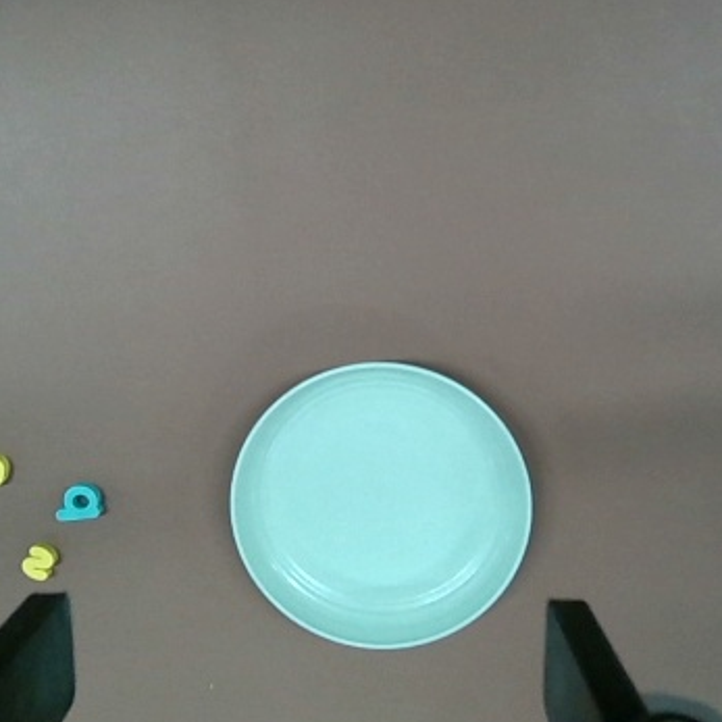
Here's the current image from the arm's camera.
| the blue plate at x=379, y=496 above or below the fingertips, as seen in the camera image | above |
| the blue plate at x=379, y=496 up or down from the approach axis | down |
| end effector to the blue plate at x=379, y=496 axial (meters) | 0.373 |
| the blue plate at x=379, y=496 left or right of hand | right |
